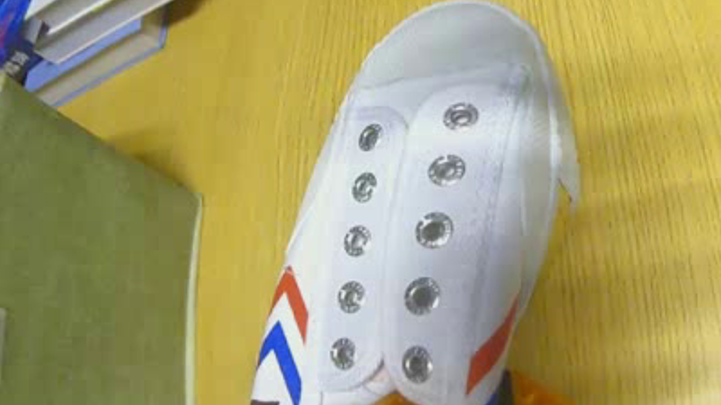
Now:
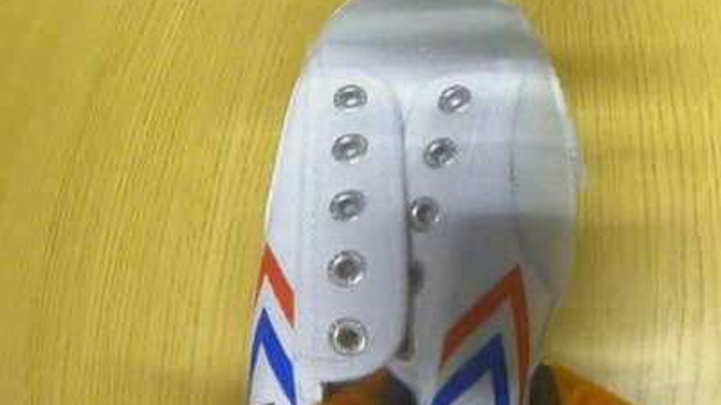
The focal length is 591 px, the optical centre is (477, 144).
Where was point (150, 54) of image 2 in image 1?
[610, 117]
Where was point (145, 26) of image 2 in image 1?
[584, 94]
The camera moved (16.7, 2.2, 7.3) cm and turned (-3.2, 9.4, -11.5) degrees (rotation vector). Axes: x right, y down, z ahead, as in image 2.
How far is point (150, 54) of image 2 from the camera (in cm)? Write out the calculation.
In image 1: (610, 117)
Lens distortion: too large to triangulate
Depth by eye: about 23.1 cm
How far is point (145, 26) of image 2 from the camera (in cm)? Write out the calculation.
In image 1: (584, 94)
Lens distortion: too large to triangulate
Depth by eye: about 23.9 cm
